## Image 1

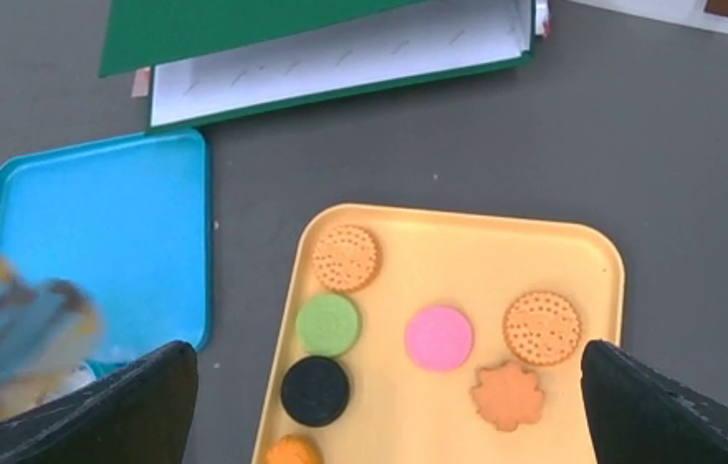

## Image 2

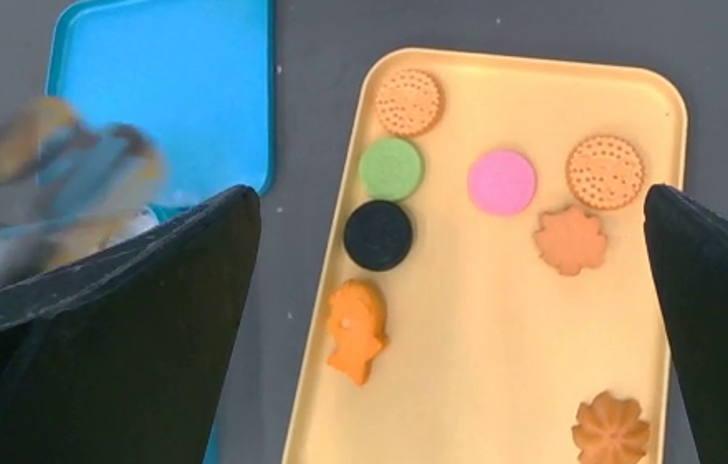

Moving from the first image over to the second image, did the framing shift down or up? down
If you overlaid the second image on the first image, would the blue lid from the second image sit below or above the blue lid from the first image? above
